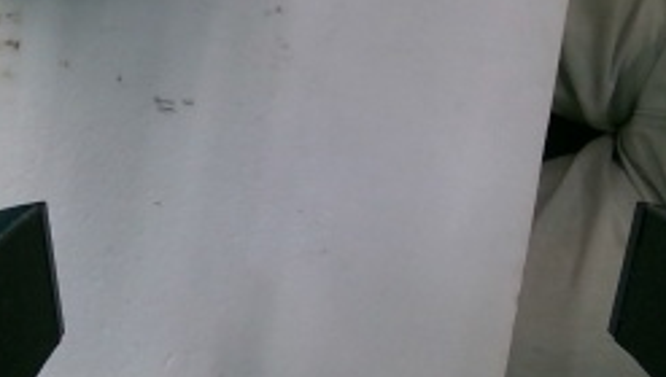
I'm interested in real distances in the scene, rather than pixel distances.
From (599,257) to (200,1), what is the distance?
0.30 metres

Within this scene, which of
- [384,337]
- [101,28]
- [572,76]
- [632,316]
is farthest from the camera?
[572,76]

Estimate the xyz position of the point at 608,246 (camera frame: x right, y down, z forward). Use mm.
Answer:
(177, 38, 393)

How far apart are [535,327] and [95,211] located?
0.29 meters

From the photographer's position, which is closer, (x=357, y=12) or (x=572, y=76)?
(x=357, y=12)

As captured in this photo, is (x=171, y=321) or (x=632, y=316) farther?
(x=171, y=321)

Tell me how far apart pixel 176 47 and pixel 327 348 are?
0.14m

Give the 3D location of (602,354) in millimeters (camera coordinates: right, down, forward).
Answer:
(174, 108, 390)

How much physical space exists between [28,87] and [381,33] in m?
0.15

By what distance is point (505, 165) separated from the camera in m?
0.26

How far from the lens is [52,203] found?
0.759ft

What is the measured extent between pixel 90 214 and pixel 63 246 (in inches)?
0.70

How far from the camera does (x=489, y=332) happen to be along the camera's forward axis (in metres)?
0.26

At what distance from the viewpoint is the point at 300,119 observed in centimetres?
24.3

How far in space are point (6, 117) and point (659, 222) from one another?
0.23 m

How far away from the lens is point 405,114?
0.25 meters

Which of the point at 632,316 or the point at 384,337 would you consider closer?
the point at 632,316

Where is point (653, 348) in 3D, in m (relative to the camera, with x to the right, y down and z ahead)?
(0.049, 0.025, 0.094)

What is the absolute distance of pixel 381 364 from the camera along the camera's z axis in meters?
0.26

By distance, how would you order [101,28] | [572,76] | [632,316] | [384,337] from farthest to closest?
[572,76] > [384,337] > [101,28] > [632,316]

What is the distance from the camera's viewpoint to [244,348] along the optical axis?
0.25 m

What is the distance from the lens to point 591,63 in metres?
0.41

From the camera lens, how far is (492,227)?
25.8 cm
